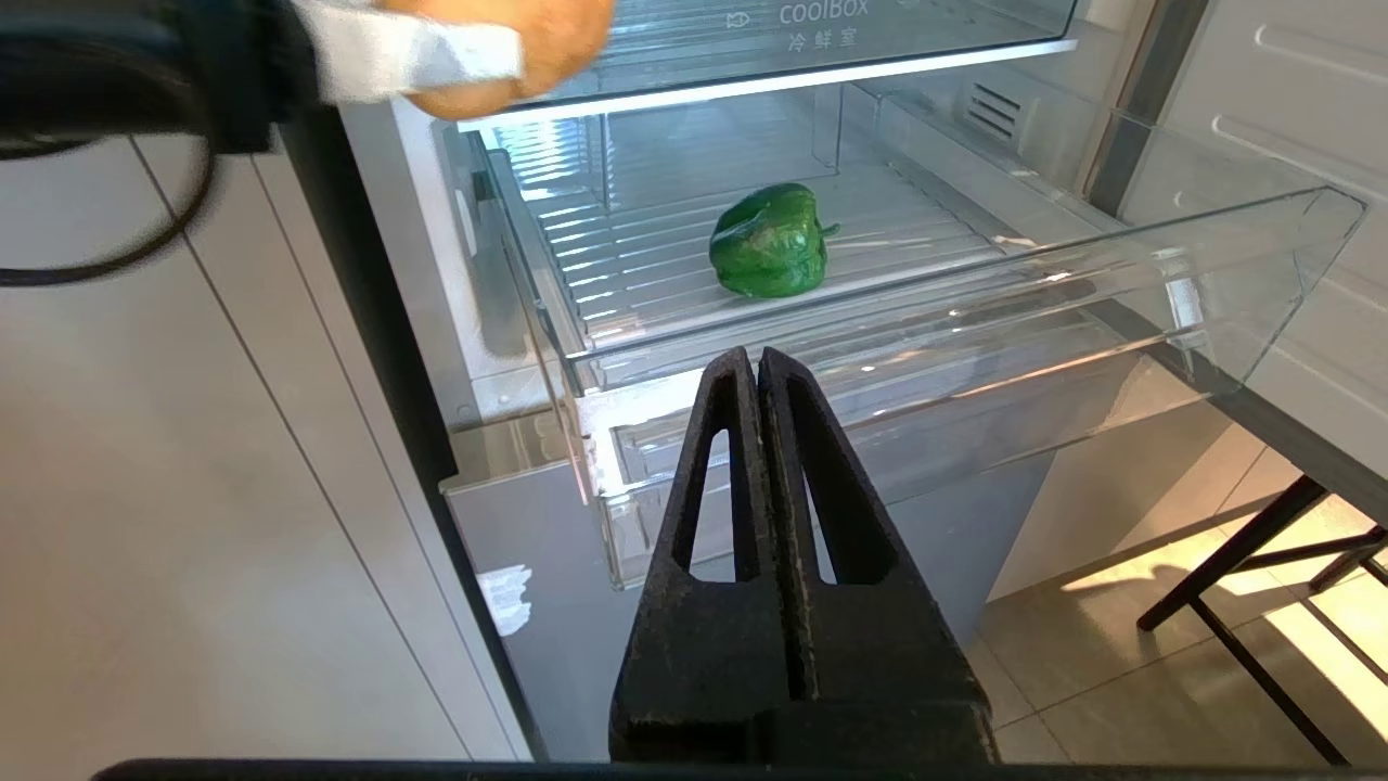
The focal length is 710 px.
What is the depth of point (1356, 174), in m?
0.408
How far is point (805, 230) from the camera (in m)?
0.507
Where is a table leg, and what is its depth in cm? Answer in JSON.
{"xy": [1244, 548], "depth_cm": 105.6}
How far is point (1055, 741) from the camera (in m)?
1.109
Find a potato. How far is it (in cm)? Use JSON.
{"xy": [562, 41], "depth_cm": 25.2}
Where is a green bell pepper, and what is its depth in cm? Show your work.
Pixel: (768, 240)
Edge pixels: (715, 270), (820, 224)
Size in pixels = √((820 − 715)² + (270 − 224)²) = 115 px
Physical size ≈ 8.3 cm
Depth = focal length × physical size ÷ size in pixels = 710 × 8.3 ÷ 115 = 51.2 cm
